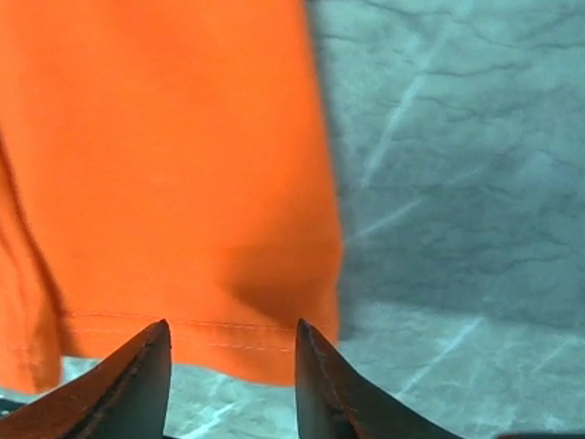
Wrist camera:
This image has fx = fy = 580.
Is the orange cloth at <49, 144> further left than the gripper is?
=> Yep
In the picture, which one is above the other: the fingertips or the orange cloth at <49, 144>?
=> The orange cloth at <49, 144>
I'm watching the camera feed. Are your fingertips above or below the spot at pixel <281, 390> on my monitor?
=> Above
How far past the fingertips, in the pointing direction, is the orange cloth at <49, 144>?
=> 4.2 cm
